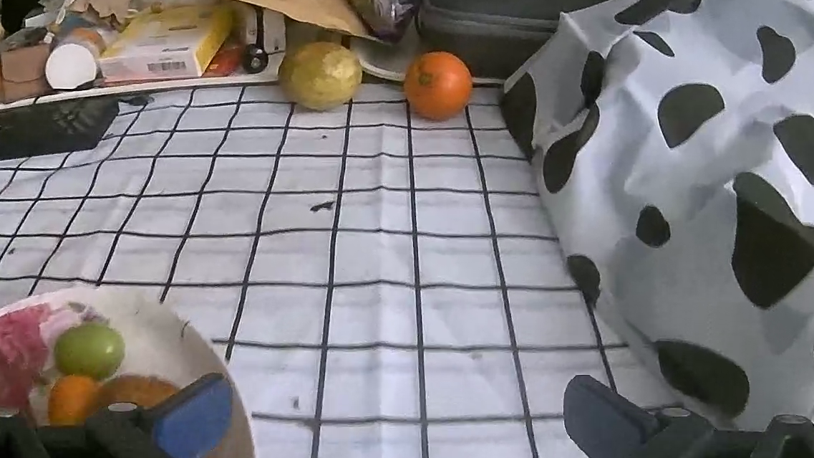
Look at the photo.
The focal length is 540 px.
(1) If the image were cropped to keep only x < width / 2, would the part of the cow-print cloth at pixel (x=750, y=140) be cut out?
Solution: yes
(2) Which way must the camera pan, left or right, for the cow-print cloth at pixel (x=750, y=140) to arrive at the middle of the frame?
Solution: right
